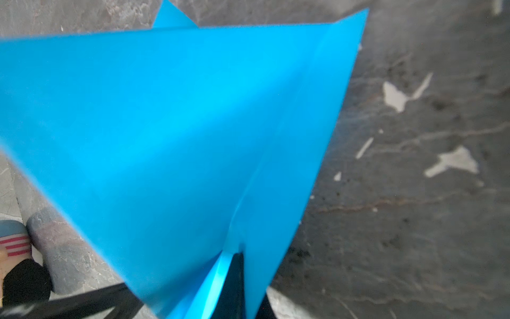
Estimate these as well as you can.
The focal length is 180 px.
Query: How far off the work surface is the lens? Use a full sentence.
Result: The camera is 7.6 centimeters above the work surface.
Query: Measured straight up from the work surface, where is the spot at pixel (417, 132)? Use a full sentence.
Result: Relative to the work surface, the height of the spot at pixel (417, 132) is 0.0 centimeters.
